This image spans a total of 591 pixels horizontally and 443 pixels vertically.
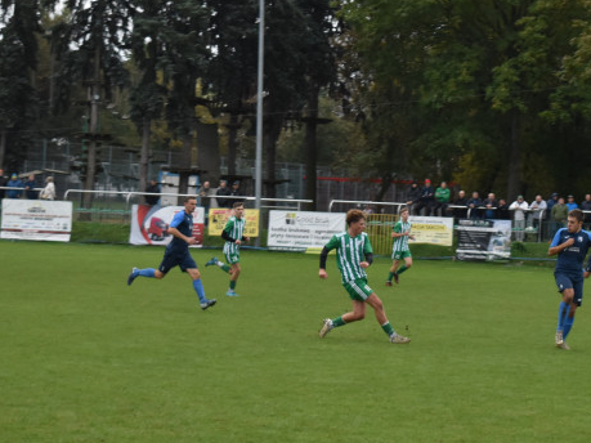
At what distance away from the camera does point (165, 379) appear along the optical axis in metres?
13.4

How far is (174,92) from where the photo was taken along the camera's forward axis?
5645cm

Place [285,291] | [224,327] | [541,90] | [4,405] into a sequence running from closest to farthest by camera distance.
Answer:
[4,405]
[224,327]
[285,291]
[541,90]

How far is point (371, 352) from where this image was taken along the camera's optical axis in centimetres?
1627

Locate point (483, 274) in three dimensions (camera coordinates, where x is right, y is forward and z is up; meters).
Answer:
(5.39, 34.60, -1.53)

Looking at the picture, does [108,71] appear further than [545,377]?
Yes

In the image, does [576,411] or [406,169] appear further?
[406,169]

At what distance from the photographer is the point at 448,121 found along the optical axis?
181ft

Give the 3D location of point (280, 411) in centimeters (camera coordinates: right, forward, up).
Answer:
(-14, 1153, -179)

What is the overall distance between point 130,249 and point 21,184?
7.86m

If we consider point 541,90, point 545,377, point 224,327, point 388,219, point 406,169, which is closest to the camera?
point 545,377

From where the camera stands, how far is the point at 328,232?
41552 millimetres

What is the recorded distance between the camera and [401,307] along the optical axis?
2373 centimetres

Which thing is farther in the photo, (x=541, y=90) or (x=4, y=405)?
(x=541, y=90)

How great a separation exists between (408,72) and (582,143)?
893 centimetres

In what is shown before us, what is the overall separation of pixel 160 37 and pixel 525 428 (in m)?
45.8

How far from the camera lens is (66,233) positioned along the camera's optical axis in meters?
44.2

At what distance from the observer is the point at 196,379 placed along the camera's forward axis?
44.1 feet

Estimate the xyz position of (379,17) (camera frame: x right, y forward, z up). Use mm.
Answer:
(3792, 54587, 9257)

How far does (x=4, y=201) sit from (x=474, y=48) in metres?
21.6

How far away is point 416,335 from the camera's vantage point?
61.2ft

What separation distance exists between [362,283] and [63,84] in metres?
44.6

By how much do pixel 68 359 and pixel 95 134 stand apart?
43157mm
